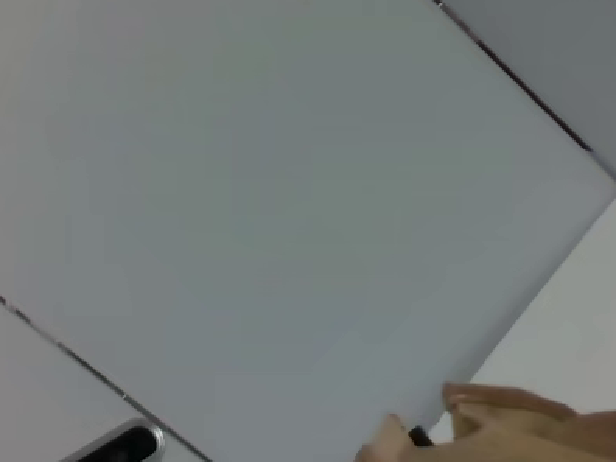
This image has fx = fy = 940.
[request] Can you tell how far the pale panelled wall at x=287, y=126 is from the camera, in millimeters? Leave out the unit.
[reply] 752
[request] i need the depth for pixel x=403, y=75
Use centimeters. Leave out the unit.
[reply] 76.7
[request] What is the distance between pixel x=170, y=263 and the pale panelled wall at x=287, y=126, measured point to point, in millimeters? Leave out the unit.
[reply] 142
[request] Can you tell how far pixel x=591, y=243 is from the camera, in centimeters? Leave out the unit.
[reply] 77.9
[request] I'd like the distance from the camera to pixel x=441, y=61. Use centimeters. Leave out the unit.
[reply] 77.2
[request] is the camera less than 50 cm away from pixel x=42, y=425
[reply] nope
